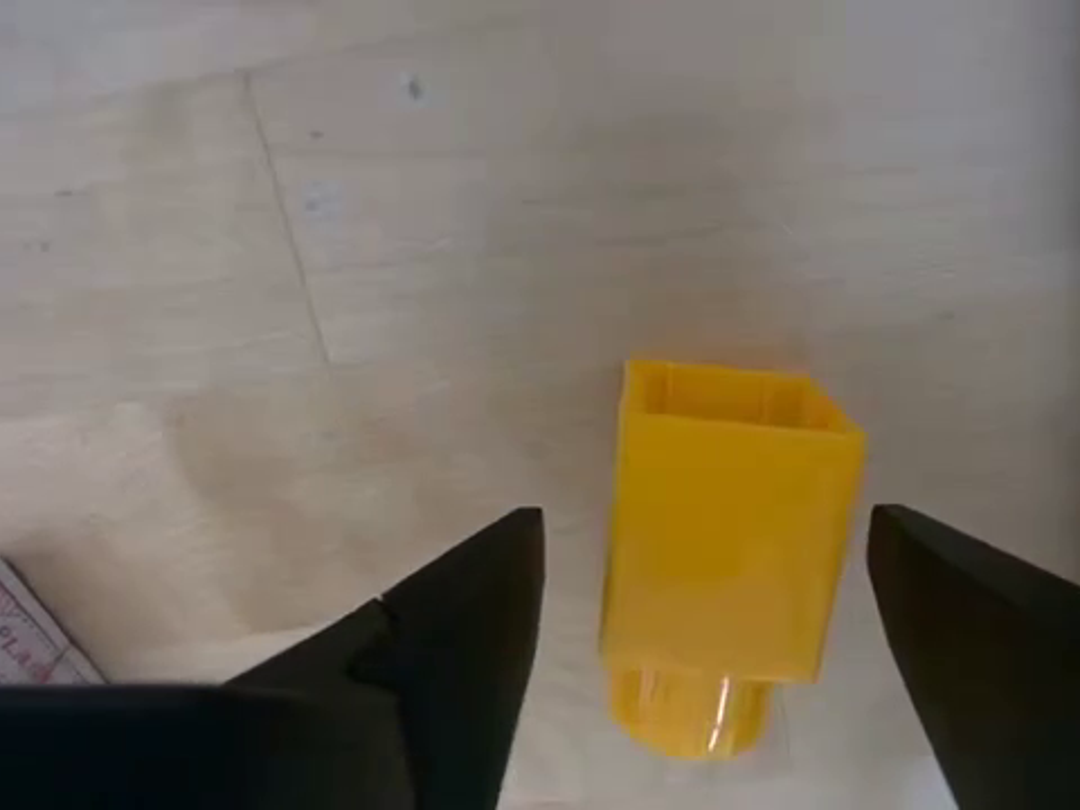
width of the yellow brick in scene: 3 cm
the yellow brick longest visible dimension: 6 cm
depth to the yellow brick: 9 cm
